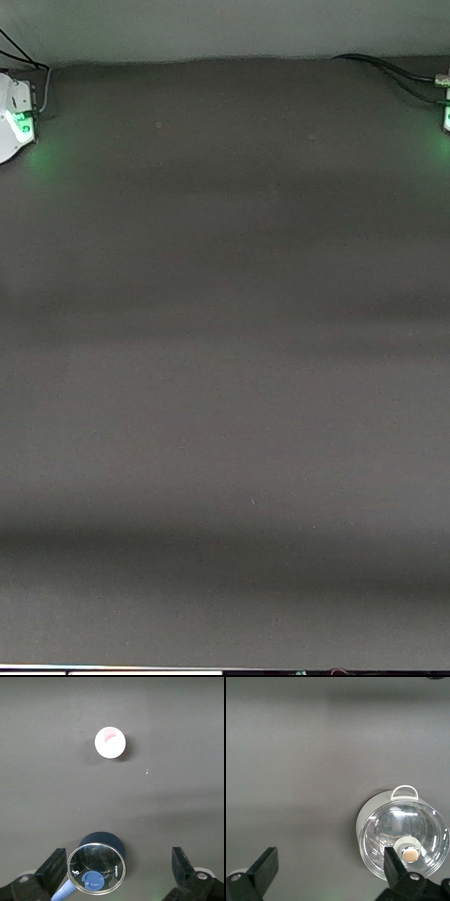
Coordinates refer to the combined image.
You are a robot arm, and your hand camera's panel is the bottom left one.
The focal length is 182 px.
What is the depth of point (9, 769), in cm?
54.5
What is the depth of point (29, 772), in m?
0.55
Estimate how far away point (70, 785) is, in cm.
55.6
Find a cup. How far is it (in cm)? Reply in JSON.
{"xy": [110, 742], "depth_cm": 50.7}
